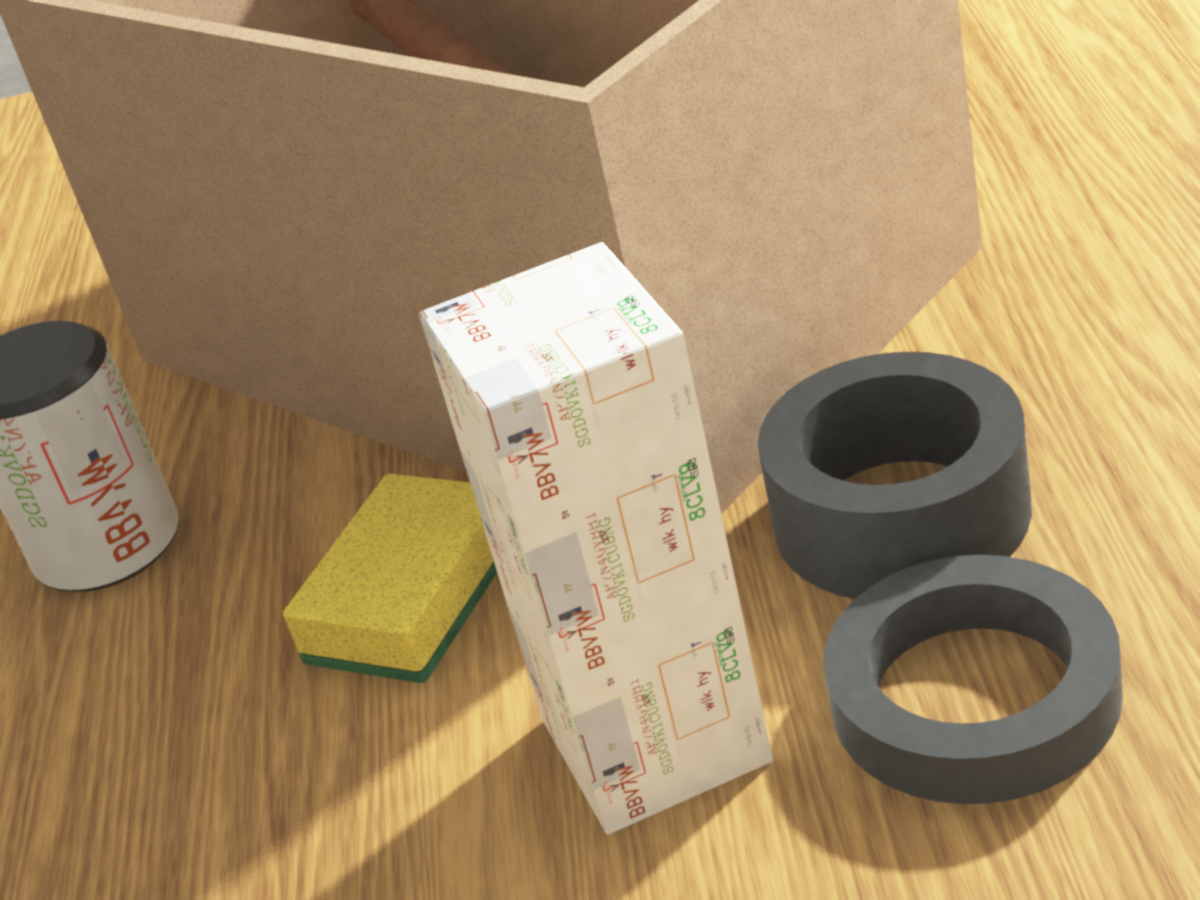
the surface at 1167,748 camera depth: 72cm
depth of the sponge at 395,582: 83cm
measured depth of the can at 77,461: 88cm
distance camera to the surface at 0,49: 396cm
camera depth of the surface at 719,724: 73cm
